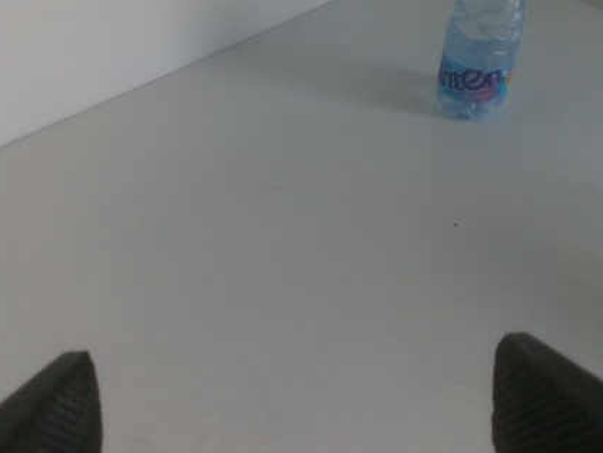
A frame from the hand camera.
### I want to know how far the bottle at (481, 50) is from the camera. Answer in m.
Close to 0.550m.

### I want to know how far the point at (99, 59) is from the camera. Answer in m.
Close to 0.614m.

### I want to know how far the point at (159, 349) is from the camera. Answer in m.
Close to 0.458m.

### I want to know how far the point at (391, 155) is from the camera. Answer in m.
Close to 0.584m.

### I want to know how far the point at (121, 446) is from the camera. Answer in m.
Close to 0.410m.

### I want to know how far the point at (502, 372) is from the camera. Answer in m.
Close to 0.115m.

